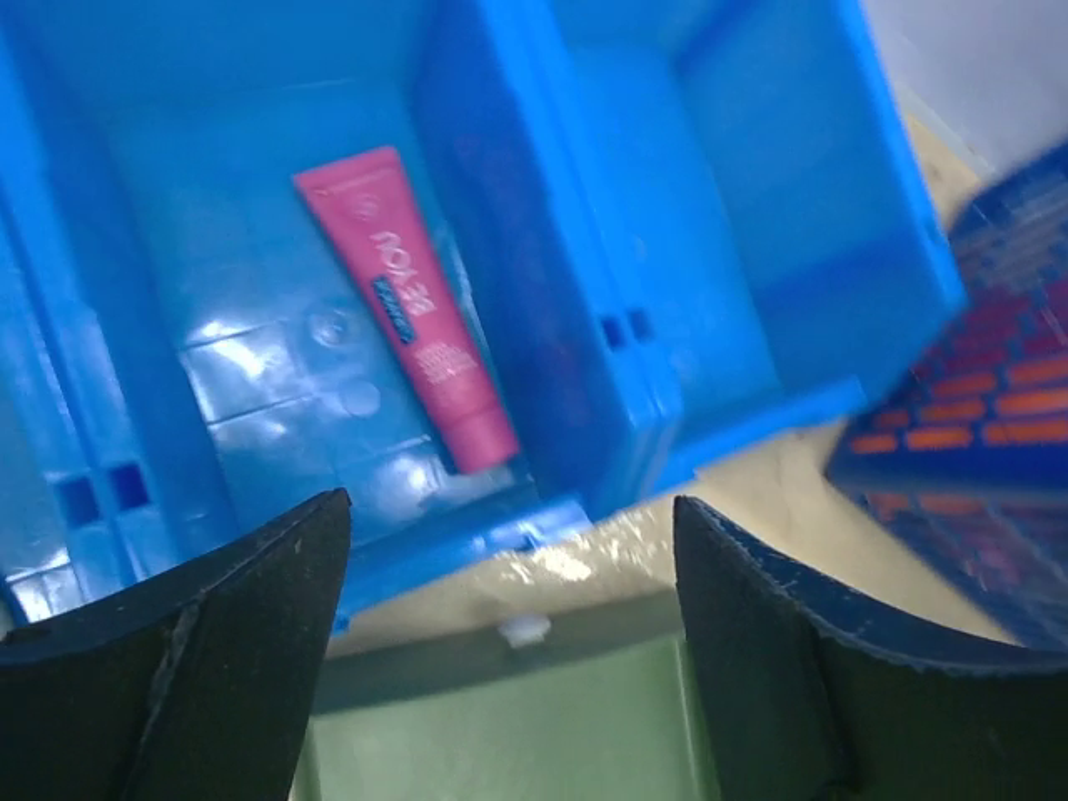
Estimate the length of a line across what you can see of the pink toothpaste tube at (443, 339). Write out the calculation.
True size ≈ 15.0 cm
Endpoints: (342, 160), (510, 456)
Size in pixels = √((510 - 342)² + (456 - 160)²) = 340 px
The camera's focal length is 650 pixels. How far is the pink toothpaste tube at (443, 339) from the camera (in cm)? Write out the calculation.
Depth = focal length · true size / size in pixels = 650 · 15.0 / 340 = 28.7 cm
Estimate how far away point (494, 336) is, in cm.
29.3
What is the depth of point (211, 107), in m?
0.28
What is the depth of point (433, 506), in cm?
28.9
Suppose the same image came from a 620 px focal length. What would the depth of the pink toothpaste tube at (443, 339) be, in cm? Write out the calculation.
Depth = focal length · true size / size in pixels = 620 · 15.0 / 340 = 27.4 cm
